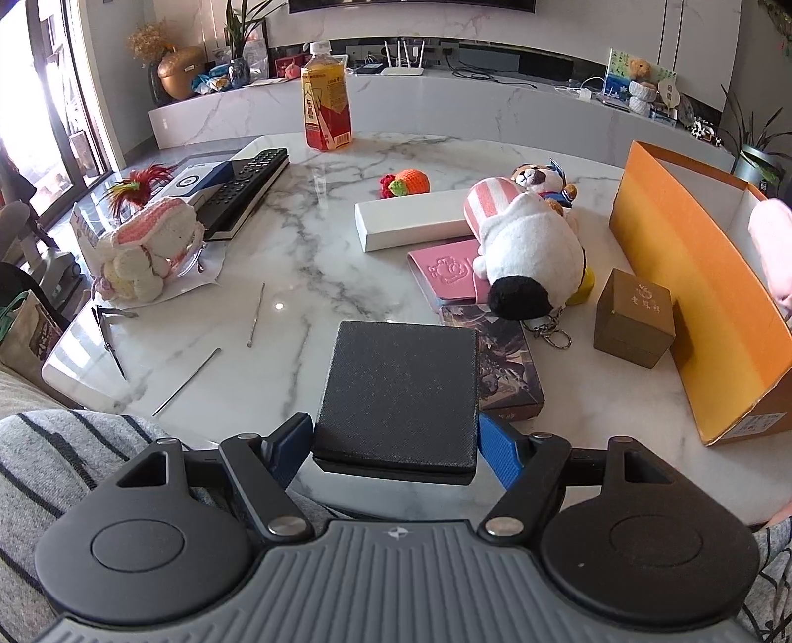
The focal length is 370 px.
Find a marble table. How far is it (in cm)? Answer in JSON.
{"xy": [308, 256], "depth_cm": 34.4}
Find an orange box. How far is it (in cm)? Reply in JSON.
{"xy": [694, 278], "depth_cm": 21.7}
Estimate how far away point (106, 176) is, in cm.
172.9
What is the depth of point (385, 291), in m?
0.310
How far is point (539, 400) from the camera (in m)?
0.211
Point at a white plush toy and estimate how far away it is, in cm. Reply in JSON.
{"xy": [530, 256], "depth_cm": 22.4}
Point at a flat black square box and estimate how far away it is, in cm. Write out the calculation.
Location: (401, 385)
Edge pixels: (324, 395), (476, 407)
Span in pixels = √((476 − 324)² + (407 − 395)²) = 152 px
Physical span ≈ 6.0 cm
Distance from the camera = focal length × physical span / span in pixels = 370 × 6.0 / 152 = 14.6 cm
